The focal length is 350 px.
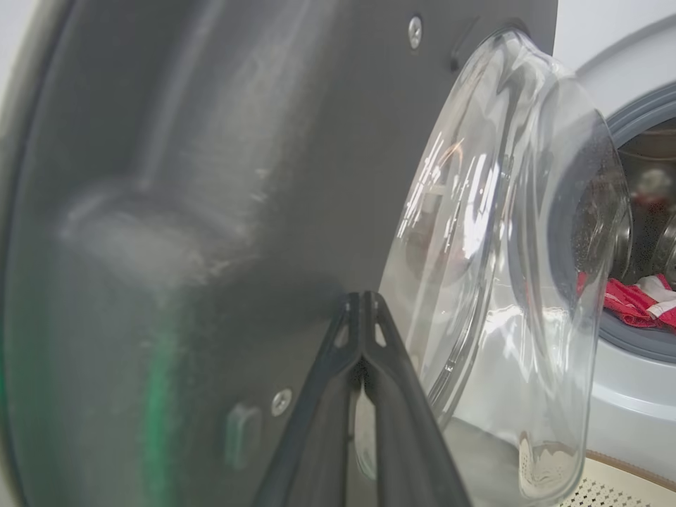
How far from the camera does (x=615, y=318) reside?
1.476ft

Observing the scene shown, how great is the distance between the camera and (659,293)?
18.50 inches

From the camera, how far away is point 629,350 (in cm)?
43.2

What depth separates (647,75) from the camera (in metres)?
0.33

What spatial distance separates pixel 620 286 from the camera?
468 millimetres

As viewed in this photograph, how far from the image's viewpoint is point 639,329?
1.420ft

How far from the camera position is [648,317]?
1.449 ft

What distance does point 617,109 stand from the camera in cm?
35.1
